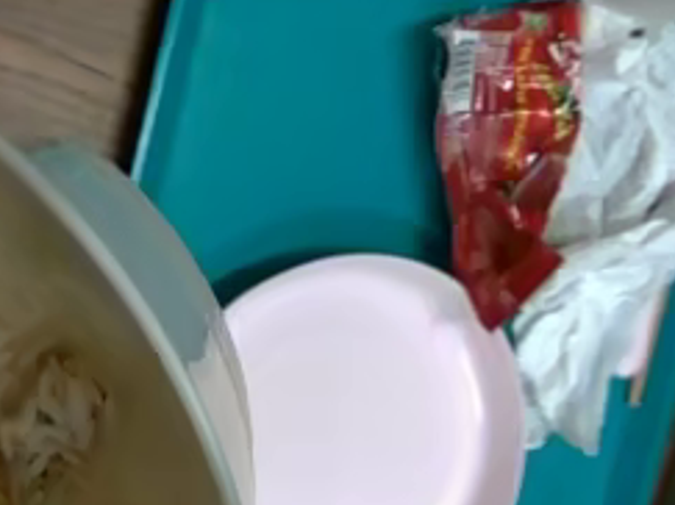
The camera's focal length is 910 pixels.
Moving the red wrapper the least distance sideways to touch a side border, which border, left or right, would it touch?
right
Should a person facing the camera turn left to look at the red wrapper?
yes
